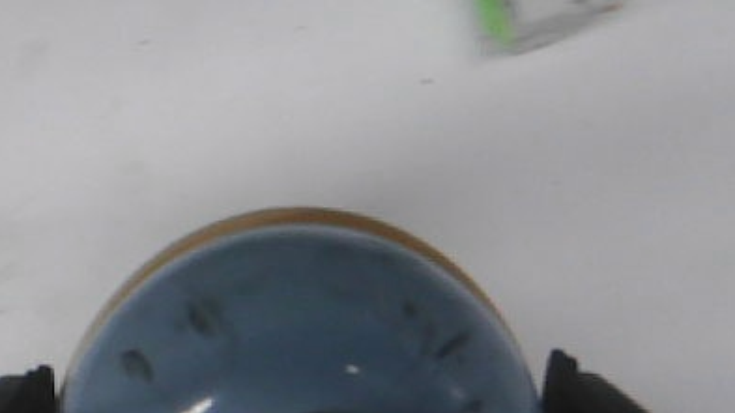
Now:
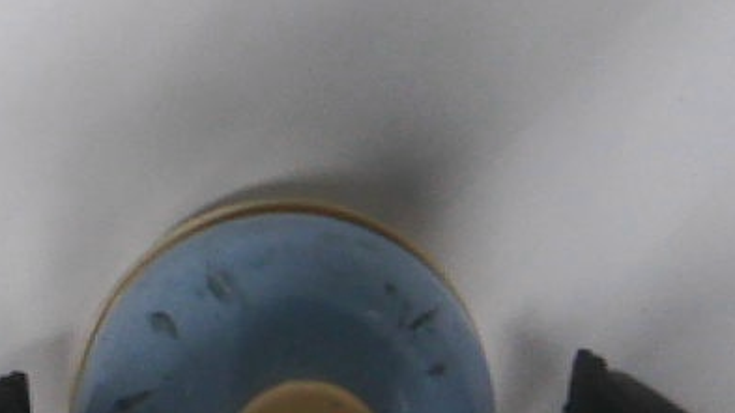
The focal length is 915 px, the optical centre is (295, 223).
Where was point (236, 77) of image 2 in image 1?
out of view
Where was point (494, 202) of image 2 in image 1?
out of view
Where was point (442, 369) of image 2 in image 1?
moved
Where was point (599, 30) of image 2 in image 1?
out of view
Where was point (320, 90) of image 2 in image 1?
out of view
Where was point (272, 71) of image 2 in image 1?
out of view
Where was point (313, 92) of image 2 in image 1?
out of view
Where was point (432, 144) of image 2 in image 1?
out of view
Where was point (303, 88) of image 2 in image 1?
out of view
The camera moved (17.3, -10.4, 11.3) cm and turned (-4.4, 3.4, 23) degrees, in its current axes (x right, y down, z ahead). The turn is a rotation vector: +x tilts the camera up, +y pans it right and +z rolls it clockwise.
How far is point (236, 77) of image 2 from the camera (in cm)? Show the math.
Same point in image 1: out of view, so can't triangulate
Depth ≈ 14.8 cm
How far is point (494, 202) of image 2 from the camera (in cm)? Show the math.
Same point in image 1: out of view, so can't triangulate
Depth ≈ 15.0 cm
